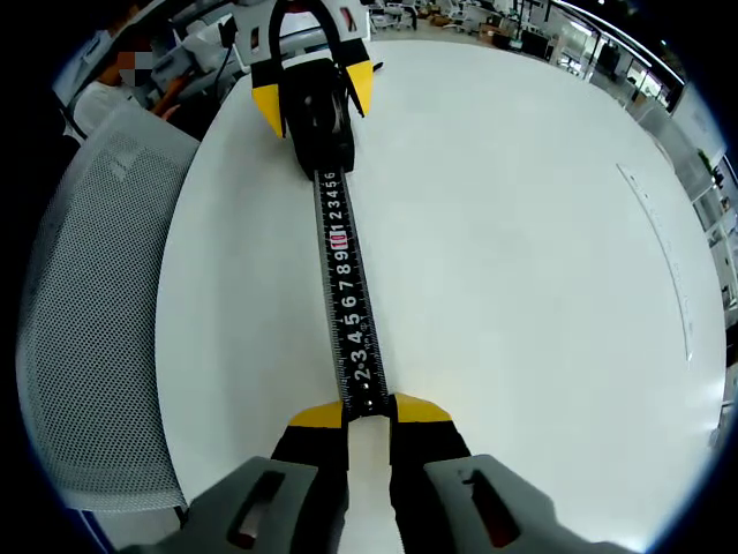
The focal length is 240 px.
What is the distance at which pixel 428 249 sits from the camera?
0.503 feet

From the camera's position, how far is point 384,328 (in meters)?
0.14

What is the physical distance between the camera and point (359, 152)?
0.19m

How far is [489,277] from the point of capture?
0.474 feet

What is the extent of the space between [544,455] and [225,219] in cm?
30.4

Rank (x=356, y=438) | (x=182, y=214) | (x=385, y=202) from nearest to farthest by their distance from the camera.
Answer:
(x=356, y=438), (x=385, y=202), (x=182, y=214)

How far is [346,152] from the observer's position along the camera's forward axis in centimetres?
16.1

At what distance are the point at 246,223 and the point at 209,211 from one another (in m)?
0.06

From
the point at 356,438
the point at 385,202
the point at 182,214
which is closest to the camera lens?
the point at 356,438

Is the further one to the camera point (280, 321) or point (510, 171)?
point (510, 171)

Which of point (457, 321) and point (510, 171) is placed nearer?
point (457, 321)

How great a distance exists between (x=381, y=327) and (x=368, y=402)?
1.75 inches

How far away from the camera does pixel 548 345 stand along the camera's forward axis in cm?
12.6

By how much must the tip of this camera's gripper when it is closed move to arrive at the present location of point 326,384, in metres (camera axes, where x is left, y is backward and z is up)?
(0.031, -0.005, 0.004)

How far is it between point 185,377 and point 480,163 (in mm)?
297

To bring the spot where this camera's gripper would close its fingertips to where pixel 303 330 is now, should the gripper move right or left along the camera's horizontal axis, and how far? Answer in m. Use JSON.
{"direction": "left", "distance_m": 0.046}

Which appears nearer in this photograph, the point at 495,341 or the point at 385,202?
the point at 495,341

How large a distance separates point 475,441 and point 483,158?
0.22 m

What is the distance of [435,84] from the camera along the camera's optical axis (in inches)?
9.05

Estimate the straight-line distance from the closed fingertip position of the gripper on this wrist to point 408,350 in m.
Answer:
0.03

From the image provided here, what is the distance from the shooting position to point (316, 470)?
5.4cm

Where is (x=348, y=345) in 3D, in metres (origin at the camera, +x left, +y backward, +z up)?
(0.012, -0.123, -0.031)

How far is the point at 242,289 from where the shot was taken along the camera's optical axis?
154 millimetres

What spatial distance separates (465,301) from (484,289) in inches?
0.64

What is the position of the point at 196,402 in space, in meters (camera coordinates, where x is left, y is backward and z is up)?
(0.129, -0.129, -0.086)

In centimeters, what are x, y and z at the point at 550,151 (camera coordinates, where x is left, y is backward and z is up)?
(-19.4, -18.3, 14.6)

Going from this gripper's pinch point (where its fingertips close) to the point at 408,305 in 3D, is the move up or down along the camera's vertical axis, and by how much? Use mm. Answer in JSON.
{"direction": "up", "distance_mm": 50}
